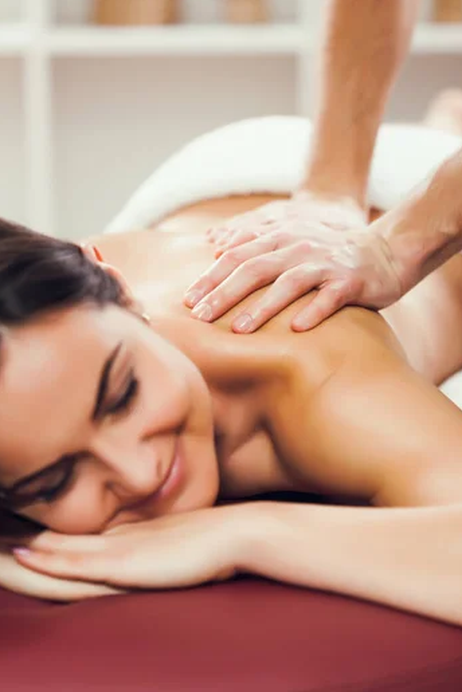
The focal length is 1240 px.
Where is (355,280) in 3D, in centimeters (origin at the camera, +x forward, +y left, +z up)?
(158, -16, 8)

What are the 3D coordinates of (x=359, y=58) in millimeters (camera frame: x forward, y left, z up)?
(2206, -228, 512)

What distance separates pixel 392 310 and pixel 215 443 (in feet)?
1.42

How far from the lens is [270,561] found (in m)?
1.21

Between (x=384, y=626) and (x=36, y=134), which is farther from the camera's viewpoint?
(x=36, y=134)

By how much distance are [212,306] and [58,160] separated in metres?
2.75

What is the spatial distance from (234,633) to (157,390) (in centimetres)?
28

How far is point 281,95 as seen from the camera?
13.7 feet

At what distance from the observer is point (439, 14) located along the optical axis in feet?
12.6

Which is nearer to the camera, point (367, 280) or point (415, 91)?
point (367, 280)

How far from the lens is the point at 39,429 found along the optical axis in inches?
47.0

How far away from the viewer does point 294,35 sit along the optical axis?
146 inches

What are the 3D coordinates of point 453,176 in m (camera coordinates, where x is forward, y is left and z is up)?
(1.69, -0.30, 0.23)

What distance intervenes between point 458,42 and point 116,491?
2764 millimetres

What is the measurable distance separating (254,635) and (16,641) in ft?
0.72

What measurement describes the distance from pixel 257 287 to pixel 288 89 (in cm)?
271

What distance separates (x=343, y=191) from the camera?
204cm

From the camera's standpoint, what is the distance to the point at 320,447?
1.41 meters

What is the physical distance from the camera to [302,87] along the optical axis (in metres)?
3.77

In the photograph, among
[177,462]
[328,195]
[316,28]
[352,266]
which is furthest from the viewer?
[316,28]

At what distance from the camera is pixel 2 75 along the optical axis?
408cm

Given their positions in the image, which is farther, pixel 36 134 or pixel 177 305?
pixel 36 134

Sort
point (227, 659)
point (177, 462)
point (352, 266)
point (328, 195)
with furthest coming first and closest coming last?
point (328, 195)
point (352, 266)
point (177, 462)
point (227, 659)
